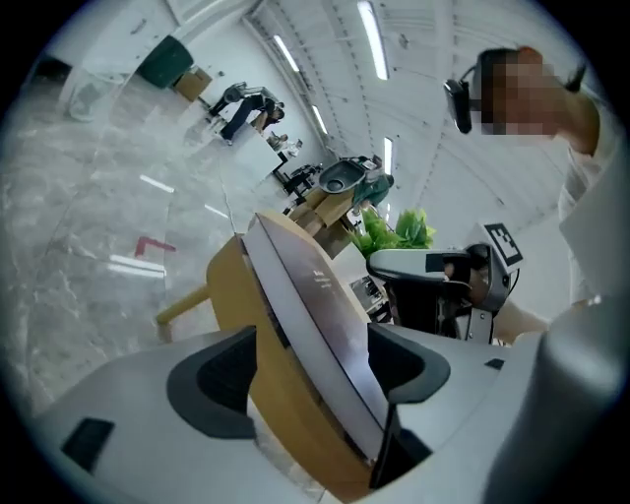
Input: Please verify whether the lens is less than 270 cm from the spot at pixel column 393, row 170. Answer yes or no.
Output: No.
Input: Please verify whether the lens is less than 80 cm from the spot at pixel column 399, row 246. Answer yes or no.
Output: Yes.
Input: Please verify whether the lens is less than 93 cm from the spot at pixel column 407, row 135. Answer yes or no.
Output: No.
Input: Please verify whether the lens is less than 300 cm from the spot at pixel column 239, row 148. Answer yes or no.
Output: Yes.
